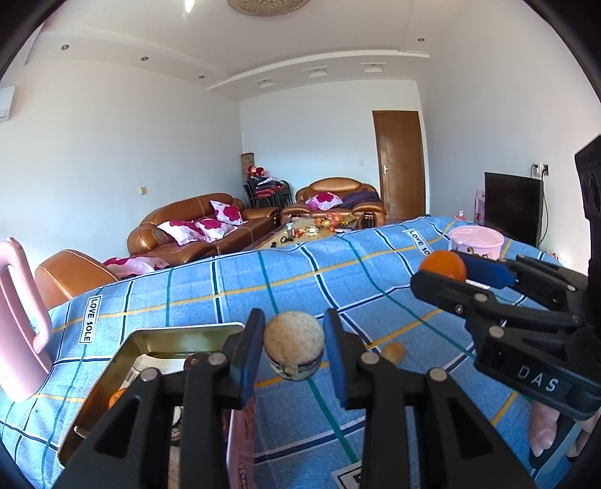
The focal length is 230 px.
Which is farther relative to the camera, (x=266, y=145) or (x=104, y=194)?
(x=266, y=145)

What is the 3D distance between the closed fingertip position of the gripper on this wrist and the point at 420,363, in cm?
15.8

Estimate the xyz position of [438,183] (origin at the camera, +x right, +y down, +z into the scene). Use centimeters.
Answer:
(244.5, -124.7, 316.4)

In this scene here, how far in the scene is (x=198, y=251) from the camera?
6.252 ft

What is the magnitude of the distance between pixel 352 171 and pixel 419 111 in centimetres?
180.9

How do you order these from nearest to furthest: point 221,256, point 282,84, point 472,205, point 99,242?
point 221,256, point 99,242, point 472,205, point 282,84

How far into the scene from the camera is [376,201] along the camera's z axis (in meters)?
3.201

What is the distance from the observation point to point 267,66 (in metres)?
2.708

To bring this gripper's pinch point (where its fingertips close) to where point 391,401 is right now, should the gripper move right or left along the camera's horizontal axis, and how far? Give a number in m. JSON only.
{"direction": "right", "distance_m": 0.030}

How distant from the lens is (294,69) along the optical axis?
9.206 feet

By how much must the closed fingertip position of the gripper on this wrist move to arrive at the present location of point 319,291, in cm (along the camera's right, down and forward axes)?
(3.9, 1.5, 20.8)

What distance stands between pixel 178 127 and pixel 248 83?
157.4cm

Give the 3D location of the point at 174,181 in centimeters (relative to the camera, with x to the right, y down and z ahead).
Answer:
(-158.4, -101.2, 263.3)

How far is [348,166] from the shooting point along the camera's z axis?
3.817 m

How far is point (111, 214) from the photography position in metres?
1.797

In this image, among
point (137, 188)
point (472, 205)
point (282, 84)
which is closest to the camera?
point (137, 188)

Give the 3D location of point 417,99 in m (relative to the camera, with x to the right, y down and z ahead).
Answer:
(2.263, -2.893, 3.015)

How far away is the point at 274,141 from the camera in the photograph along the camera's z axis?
400.1 cm

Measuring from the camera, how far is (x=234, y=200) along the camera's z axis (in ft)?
11.530

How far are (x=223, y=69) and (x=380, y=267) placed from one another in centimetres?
390.7

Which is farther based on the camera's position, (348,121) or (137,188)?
(348,121)

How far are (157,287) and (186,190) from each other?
3.013 metres

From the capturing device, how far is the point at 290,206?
3494 mm

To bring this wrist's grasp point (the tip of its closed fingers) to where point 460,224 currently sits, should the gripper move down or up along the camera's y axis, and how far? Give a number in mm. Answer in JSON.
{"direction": "up", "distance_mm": 108}

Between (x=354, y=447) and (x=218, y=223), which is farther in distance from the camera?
(x=218, y=223)

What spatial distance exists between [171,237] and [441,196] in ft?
12.866

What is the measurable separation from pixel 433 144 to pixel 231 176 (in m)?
3.629
